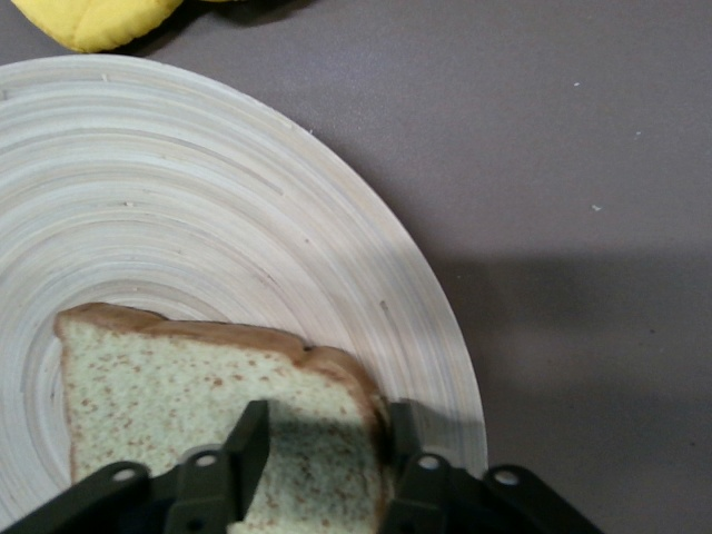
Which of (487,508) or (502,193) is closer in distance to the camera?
(487,508)

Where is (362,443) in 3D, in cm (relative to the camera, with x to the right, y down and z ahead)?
(0.1, 6.1, 15.0)

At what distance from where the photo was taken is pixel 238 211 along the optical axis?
0.531 ft

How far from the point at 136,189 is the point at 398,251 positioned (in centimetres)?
10.7

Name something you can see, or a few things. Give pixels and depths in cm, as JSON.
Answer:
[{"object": "slice", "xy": [179, 413], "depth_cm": 16.1}, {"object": "plate", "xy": [224, 223], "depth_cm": 16.6}]

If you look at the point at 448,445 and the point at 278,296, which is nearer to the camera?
the point at 448,445

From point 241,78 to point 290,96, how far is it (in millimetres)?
23

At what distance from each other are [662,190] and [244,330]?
0.168 metres

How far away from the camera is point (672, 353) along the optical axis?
0.167 metres

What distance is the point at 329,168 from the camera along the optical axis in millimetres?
140

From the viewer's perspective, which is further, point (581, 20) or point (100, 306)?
point (100, 306)

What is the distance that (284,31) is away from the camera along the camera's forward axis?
0.578 ft

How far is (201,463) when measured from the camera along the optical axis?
11.4cm

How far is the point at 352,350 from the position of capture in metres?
0.162

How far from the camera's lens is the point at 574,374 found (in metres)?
0.175

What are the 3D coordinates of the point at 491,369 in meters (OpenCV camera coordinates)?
(0.055, 0.042, 0.180)

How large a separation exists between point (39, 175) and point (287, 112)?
0.334 ft

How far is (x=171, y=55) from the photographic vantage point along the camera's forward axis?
0.185m
